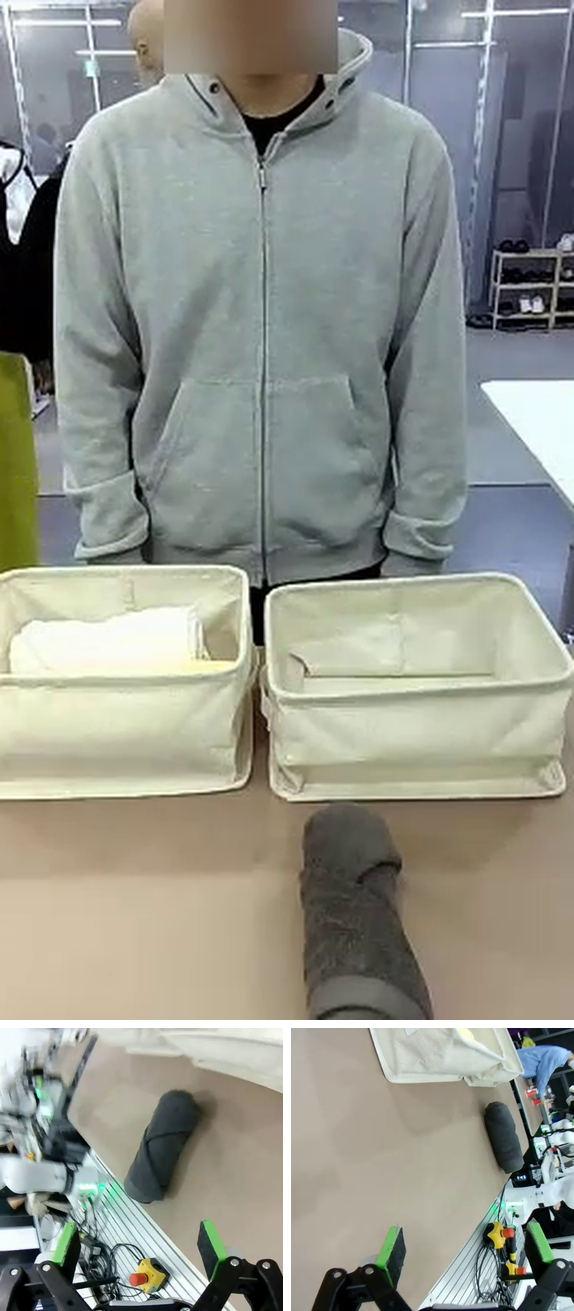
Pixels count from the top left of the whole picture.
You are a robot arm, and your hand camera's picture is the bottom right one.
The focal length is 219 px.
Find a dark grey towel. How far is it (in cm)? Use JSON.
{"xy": [504, 1136], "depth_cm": 60.8}
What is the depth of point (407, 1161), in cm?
32.4
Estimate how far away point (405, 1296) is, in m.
0.26
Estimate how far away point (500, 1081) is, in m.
0.72
